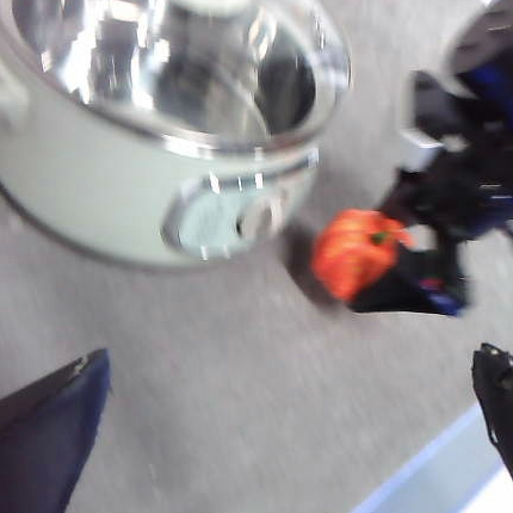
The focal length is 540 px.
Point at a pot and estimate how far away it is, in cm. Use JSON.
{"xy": [154, 104], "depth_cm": 48.8}
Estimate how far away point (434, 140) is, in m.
0.37
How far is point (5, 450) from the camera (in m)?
0.09
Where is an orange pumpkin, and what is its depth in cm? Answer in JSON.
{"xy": [354, 251], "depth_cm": 39.4}
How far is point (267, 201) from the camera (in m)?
0.36
